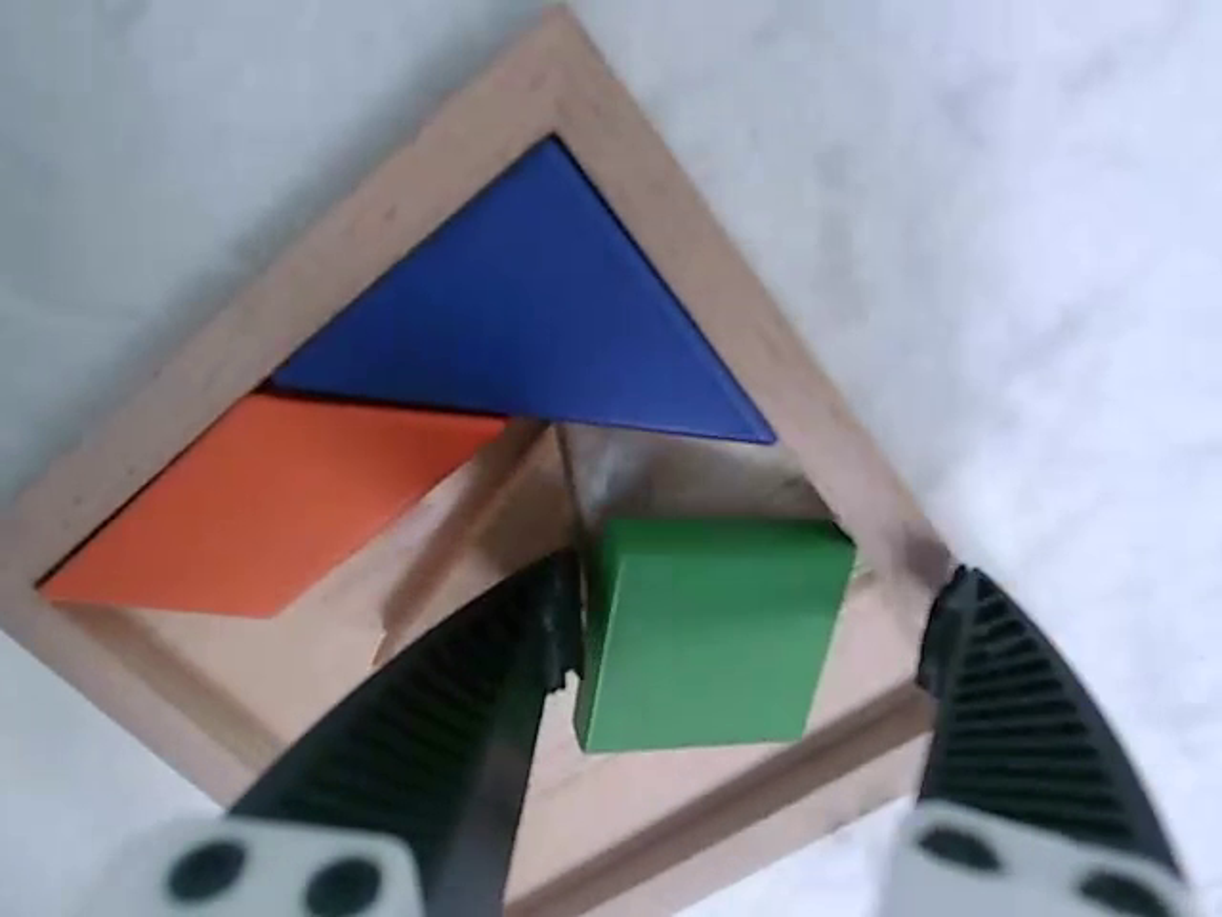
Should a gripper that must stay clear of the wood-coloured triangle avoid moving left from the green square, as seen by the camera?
yes
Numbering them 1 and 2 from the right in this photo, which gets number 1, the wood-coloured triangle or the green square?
the green square
